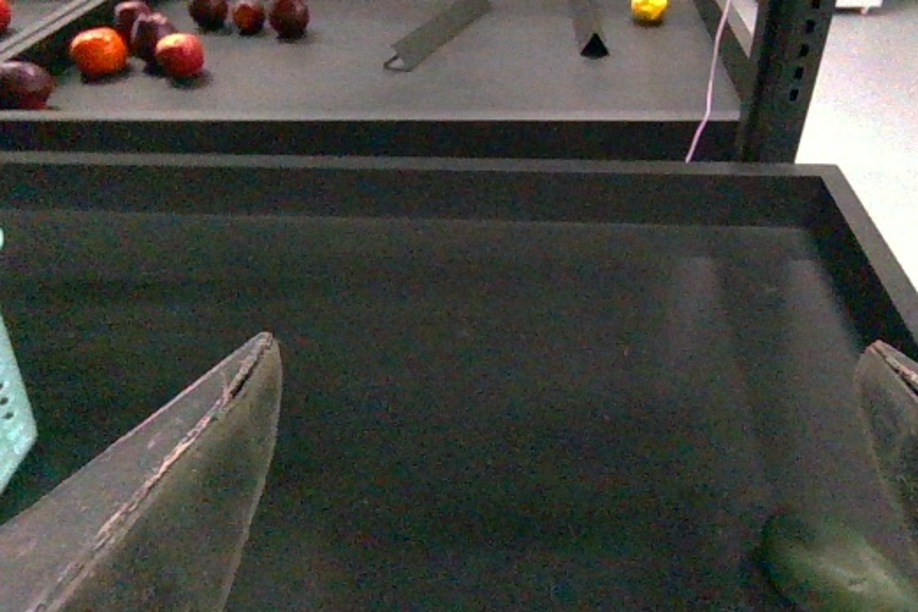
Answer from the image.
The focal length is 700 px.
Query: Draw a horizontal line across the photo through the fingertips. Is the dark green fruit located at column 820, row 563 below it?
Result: Yes.
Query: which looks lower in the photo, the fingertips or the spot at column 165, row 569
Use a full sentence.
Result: In the photo, the spot at column 165, row 569 appears lower than the fingertips.
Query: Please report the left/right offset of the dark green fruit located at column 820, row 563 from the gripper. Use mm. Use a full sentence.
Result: To line the gripper up with the dark green fruit located at column 820, row 563, it needs to move 184 mm to the right.
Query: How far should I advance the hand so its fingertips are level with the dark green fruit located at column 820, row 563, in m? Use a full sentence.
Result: The fingertips would come level with the dark green fruit located at column 820, row 563 after a forward move of 0.187 m.
